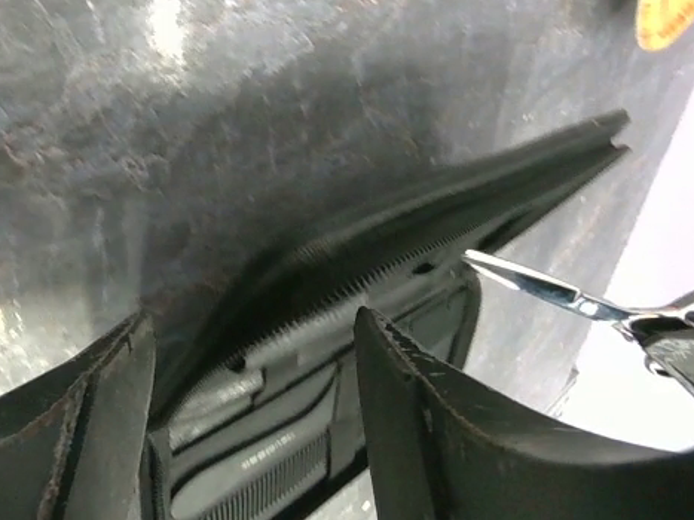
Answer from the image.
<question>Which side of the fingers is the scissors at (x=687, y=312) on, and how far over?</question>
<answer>21.2 centimetres right</answer>
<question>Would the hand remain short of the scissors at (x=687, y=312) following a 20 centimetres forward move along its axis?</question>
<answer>no</answer>
